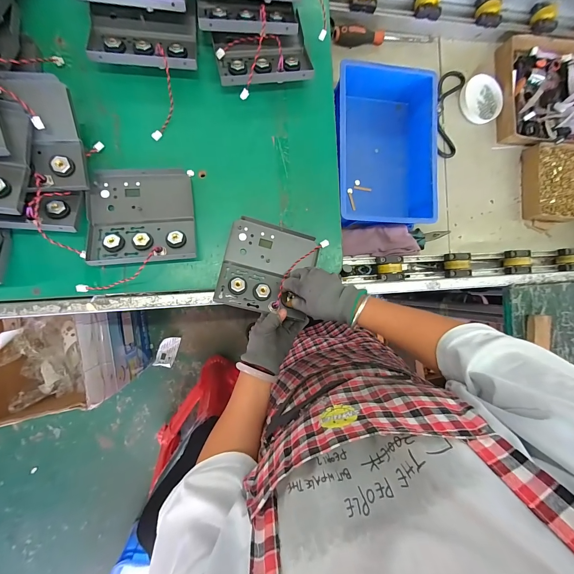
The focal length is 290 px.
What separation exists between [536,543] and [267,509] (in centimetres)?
17.4

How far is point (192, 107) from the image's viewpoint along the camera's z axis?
48.1cm

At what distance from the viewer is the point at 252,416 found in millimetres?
409

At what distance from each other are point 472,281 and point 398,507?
0.500m

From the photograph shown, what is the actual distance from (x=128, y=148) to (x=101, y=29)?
0.188 m

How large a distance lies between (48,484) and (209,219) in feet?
4.421

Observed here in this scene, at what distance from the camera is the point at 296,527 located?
0.204 m

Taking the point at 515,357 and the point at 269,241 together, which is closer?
the point at 515,357

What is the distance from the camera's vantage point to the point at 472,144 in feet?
2.153

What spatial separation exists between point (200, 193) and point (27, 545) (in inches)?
61.06

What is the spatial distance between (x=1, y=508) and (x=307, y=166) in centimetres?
163.8

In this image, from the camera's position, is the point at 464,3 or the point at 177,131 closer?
the point at 177,131

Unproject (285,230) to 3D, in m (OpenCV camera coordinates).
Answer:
(-0.002, -0.100, 0.506)

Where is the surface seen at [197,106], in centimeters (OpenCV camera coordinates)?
(-15.1, -30.5, 48.3)

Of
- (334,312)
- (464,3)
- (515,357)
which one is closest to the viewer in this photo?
(515,357)

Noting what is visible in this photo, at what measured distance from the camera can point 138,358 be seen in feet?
3.423

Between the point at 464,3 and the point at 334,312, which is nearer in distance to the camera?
the point at 334,312

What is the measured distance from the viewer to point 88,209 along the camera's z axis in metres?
0.446

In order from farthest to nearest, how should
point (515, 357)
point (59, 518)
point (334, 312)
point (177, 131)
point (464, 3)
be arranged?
point (59, 518), point (464, 3), point (177, 131), point (334, 312), point (515, 357)

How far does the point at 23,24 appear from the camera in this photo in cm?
43.6

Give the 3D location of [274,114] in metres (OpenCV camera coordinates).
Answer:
(-0.021, -0.303, 0.503)

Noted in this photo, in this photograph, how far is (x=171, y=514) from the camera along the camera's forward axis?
0.320m

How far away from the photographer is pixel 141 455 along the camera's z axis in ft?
3.828
